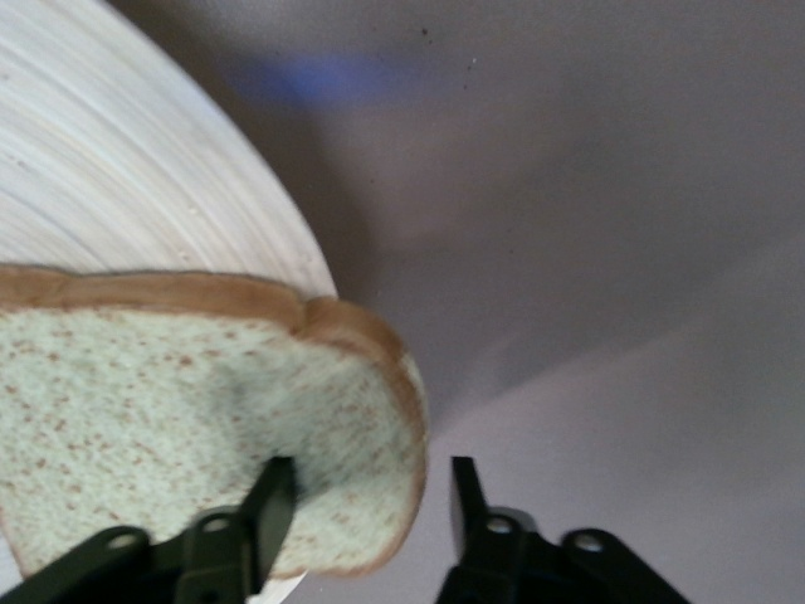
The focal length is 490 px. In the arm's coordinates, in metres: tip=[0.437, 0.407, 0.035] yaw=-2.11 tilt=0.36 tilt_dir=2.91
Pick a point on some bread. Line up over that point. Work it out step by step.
Bread: pixel (189, 429)
Spot straight below the gripper: (373, 481)
Offset right in the image ~ -0.053 m
Offset up in the image ~ 0.031 m
Image right, in the arm's axes = (cos(yaw), sin(yaw)) = (cos(-2.11), sin(-2.11)) = (-0.513, -0.858)
Image up, in the arm's axes = (-sin(yaw), cos(yaw)) = (0.858, -0.513)
Move = offset right * image right + offset up * image up = -0.053 * (-0.513, -0.858) + 0.031 * (0.858, -0.513) = (0.054, 0.030) m
New position = tip + move = (0.437, 0.407) + (0.054, 0.030) = (0.491, 0.437) m
Length of the move = sqrt(0.054**2 + 0.030**2) = 0.062 m
Lined up to begin with (within 0.02 m)? 0.062 >= 0.02, so no
